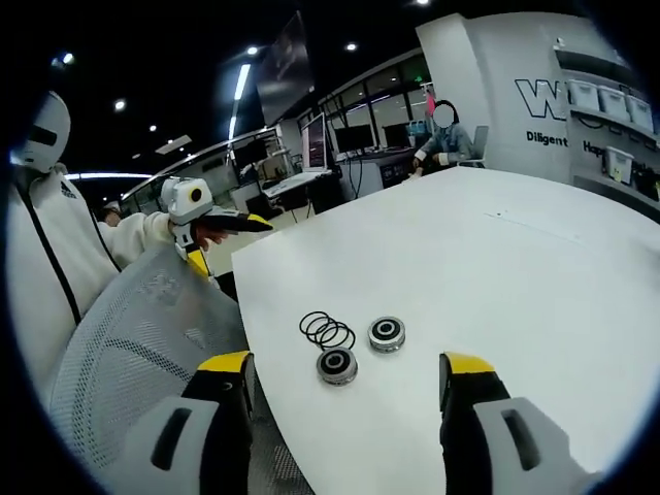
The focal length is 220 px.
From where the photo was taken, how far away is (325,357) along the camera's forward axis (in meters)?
0.211

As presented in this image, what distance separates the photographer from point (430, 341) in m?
0.213

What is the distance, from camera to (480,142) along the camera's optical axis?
5.303 ft

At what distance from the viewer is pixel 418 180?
84.3cm

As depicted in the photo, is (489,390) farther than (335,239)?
No

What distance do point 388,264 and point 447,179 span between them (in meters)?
0.642

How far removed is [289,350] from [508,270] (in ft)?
1.118

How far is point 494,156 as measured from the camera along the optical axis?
1665 millimetres

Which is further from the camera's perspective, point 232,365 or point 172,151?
point 172,151

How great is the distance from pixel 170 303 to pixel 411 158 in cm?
237.7

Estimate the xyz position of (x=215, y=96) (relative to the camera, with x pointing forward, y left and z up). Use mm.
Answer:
(2545, 2127, 2679)

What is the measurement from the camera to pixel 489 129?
1.587 meters

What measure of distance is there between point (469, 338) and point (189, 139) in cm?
548.3

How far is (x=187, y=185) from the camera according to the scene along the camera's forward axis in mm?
275

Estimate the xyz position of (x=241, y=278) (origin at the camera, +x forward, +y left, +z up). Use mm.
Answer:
(453, 219, -58)

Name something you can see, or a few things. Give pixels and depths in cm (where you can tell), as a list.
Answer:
- wheels [337,365]: 19.7 cm
- mesh chair [135,330]

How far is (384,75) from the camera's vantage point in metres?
2.828

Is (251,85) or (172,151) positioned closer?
(251,85)
